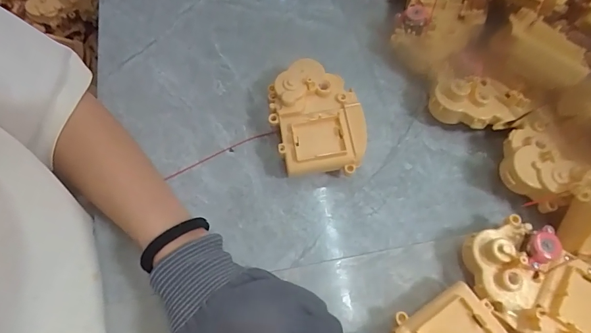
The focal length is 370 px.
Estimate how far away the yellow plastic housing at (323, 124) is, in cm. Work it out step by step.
Edge pixels: (312, 59), (312, 172)
Physical size ≈ 9.5 cm
Size in the image = 172 − 59 = 113 px
Distance from the camera = focal length × physical size ÷ size in the image = 370 × 9.5 ÷ 113 = 31.1 cm
